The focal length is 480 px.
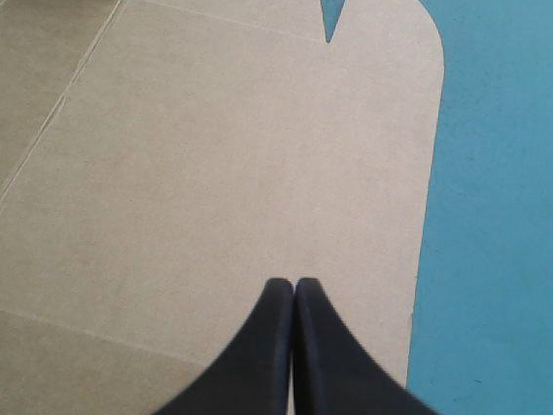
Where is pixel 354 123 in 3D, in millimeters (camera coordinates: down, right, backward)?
(-65, 61, -372)

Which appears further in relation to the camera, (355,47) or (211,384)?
(355,47)

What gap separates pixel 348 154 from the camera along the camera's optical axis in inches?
14.14

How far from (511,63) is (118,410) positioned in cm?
39.7

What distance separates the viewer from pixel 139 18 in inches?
16.06

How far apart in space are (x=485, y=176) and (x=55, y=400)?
317 mm

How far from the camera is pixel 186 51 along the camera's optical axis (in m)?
0.394

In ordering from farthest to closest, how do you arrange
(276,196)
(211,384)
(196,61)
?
(196,61) → (276,196) → (211,384)

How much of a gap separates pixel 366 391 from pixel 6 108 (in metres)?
0.371

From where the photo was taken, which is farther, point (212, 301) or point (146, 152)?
point (146, 152)

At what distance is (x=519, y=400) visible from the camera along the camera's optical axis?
11.40 inches

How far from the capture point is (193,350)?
0.291m

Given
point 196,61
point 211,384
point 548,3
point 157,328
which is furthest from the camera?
point 548,3

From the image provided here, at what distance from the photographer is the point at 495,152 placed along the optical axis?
0.367 meters

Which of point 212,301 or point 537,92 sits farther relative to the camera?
point 537,92

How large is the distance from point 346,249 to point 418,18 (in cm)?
23.8

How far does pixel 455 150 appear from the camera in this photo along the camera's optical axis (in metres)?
0.366

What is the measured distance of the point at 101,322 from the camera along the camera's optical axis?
29.6cm

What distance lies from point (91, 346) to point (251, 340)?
0.763 feet

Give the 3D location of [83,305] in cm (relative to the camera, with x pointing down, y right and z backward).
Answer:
(5.9, -11.7, -30.0)

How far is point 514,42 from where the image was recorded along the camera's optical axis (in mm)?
420

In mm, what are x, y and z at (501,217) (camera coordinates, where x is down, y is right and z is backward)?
(7, 160, -342)

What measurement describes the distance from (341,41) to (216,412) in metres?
0.389
